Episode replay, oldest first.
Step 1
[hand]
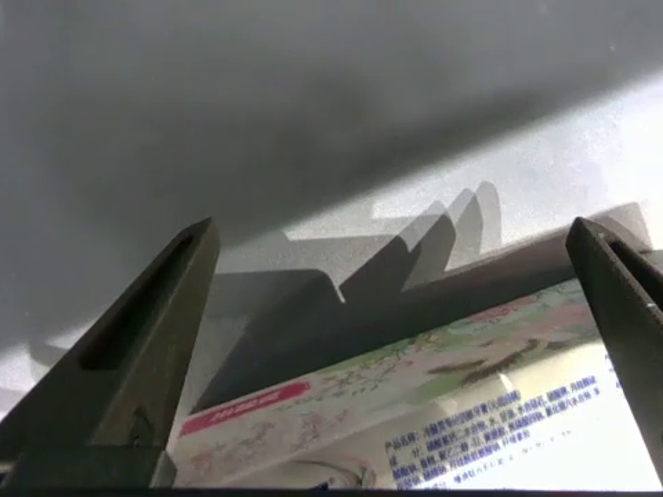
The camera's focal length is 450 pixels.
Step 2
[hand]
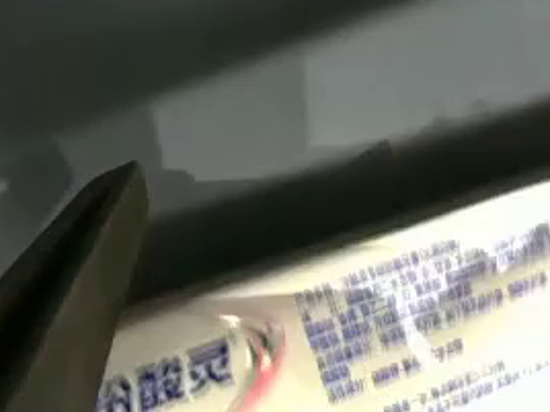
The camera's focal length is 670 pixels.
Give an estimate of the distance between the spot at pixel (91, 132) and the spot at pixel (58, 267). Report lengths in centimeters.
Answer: ~6.9 centimeters
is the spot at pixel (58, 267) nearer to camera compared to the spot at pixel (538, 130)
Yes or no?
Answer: yes
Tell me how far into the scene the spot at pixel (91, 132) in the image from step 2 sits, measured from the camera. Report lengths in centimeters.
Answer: I'd say 16.9 centimeters.
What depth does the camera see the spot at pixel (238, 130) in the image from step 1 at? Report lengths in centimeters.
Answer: Approximately 14.7 centimeters.
